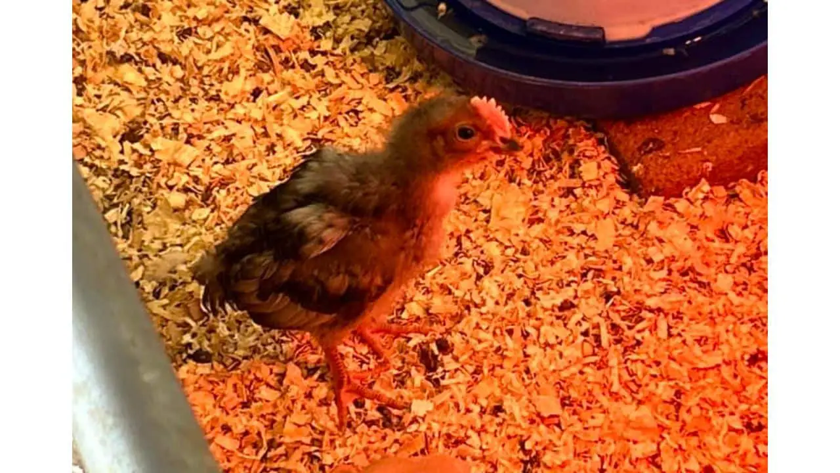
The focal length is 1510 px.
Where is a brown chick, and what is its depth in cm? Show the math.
Location: (352, 234)
Endpoints: (256, 322), (493, 102)
Size in pixels = √((493 − 256)² + (322 − 102)²) = 323 px
Real size ≈ 12.0 cm
Distance = focal length × real size / size in pixels = 1510 × 12.0 / 323 = 56.1 cm
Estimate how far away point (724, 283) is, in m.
0.652
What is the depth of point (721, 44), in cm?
66.3
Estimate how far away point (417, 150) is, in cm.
55.0
